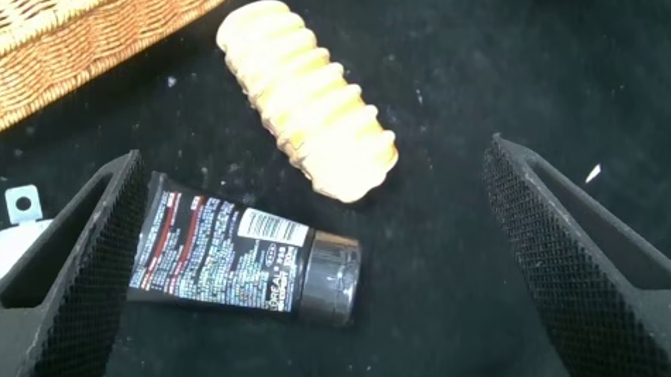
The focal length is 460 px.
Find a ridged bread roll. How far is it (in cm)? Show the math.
Pixel: (335, 141)
Opposite edges: (233, 12), (374, 185)
Size in pixels = sqrt((374 - 233)^2 + (185 - 12)^2) = 223 px
True size ≈ 14.3 cm
Depth = focal length * true size / size in pixels = 460 * 14.3 / 223 = 29.5 cm
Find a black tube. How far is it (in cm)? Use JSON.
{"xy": [225, 254], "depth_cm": 24.3}
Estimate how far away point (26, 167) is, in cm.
26.6
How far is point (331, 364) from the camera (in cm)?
26.0
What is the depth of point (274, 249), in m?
0.237
